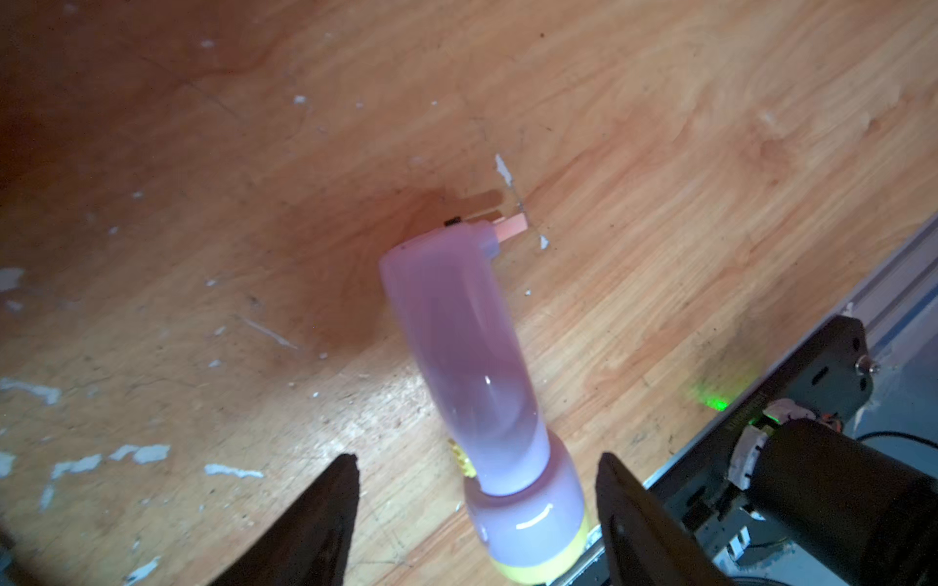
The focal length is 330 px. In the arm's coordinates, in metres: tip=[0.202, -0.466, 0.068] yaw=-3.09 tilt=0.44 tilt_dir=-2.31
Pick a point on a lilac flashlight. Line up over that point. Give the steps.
Lilac flashlight: at (467, 355)
Going straight down, the gripper lands at: (462, 440)
Offset right in the picture ~ 0.001 m
Offset up in the picture ~ 0.028 m
Picture right, in the arm's axes = (cos(yaw), sin(yaw)) = (cos(-3.09), sin(-3.09)) = (-0.999, -0.052)
Picture up, in the arm's axes = (-sin(yaw), cos(yaw)) = (0.052, -0.999)
Move = offset right * picture right + offset up * picture up = 0.001 * (-0.999, -0.052) + 0.028 * (0.052, -0.999) = (0.000, -0.028) m
Goal = tip + move = (0.202, -0.466) + (0.000, -0.028) = (0.202, -0.494) m
Distance to move = sqrt(0.000**2 + (-0.028)**2) = 0.028 m
Lined up before the move (within 0.02 m)? 0.028 >= 0.02, so no
